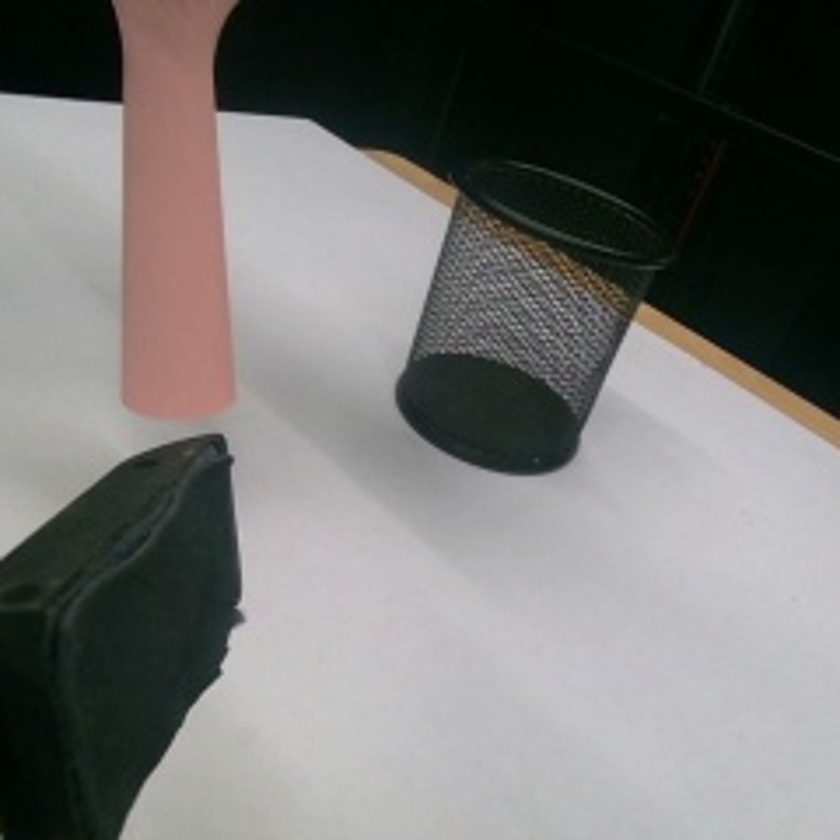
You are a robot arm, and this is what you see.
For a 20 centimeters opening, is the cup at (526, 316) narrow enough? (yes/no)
Yes.
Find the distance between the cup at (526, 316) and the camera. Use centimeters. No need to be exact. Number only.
27
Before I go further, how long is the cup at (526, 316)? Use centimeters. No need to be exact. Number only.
13
